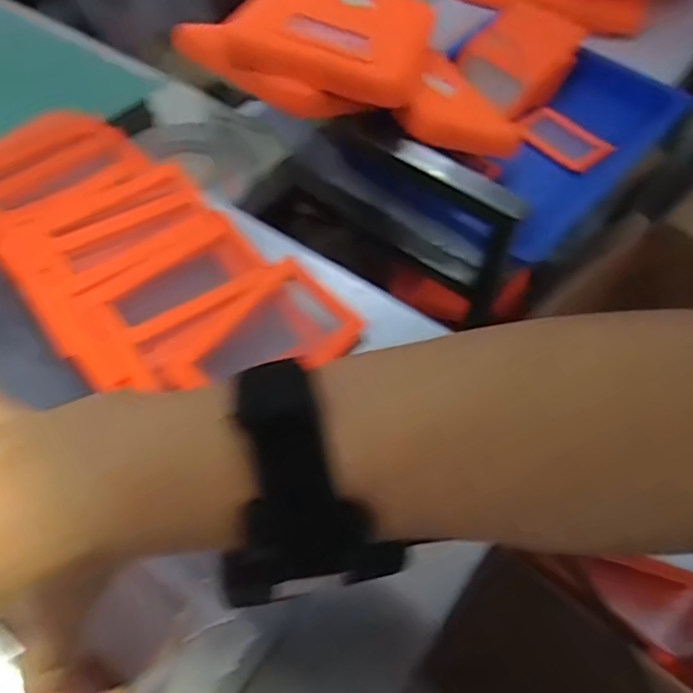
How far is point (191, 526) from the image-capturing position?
16.2 cm

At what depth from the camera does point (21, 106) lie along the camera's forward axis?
47.1 centimetres

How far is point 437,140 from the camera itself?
61.2 centimetres

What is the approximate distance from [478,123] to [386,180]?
112mm

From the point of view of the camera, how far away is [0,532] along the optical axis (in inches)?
6.74

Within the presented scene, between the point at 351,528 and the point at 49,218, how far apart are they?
0.292 meters

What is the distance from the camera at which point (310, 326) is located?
36.0 cm

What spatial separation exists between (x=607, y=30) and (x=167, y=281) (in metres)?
0.874

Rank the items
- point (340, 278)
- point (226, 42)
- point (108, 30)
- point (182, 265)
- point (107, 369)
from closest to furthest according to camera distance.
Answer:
point (107, 369) < point (182, 265) < point (340, 278) < point (226, 42) < point (108, 30)

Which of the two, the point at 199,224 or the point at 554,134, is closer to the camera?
the point at 199,224

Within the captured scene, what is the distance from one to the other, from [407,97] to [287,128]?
5.40 inches

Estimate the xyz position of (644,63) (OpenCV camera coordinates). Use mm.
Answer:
(446, -422, 934)

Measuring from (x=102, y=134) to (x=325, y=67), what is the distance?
0.235 meters

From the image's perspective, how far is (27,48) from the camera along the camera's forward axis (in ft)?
1.530

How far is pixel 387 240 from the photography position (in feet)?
2.237

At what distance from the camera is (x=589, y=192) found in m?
0.679

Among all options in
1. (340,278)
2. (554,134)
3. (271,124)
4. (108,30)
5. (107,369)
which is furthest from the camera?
(108,30)

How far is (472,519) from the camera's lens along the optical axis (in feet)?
0.578

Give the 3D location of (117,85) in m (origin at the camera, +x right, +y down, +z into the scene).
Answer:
(-0.190, -0.215, 0.514)

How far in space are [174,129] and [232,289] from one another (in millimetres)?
375

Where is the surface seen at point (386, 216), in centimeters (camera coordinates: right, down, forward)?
(4.4, -13.9, 66.4)

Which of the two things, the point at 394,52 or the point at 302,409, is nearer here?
the point at 302,409

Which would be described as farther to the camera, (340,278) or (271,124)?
(271,124)
